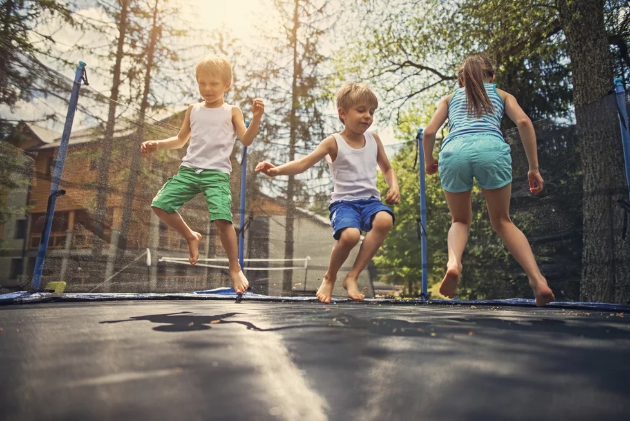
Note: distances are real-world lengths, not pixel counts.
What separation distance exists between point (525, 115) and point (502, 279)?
1.70 metres

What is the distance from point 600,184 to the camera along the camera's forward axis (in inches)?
123

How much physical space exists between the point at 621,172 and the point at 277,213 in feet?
8.44

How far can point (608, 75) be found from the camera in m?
4.10

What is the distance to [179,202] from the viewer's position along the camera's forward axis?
109 inches

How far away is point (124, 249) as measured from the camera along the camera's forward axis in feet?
10.9

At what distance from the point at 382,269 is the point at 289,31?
19.6ft

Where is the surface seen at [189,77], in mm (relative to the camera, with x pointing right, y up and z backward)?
(-2025, 2133, -7777)

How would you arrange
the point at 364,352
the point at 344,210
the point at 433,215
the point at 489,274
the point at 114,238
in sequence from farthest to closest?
1. the point at 433,215
2. the point at 489,274
3. the point at 114,238
4. the point at 344,210
5. the point at 364,352

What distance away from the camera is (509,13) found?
18.8 feet

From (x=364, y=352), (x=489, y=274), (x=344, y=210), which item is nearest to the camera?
(x=364, y=352)

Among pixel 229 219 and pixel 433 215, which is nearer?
pixel 229 219

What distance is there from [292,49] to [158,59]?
254 cm

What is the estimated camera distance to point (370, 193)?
2.76 meters

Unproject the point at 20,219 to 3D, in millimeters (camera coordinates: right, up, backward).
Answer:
(-1703, -52, -2795)

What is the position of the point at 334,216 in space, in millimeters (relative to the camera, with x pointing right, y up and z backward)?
(109, -36, -2674)

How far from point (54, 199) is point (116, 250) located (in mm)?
533

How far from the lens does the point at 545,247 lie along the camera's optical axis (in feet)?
11.2

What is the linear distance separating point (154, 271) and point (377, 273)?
2109 mm

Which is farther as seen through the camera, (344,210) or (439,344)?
(344,210)

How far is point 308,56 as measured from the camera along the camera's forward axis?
8.95 m

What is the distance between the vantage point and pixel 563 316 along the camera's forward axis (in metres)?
2.11

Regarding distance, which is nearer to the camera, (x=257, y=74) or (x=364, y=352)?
(x=364, y=352)
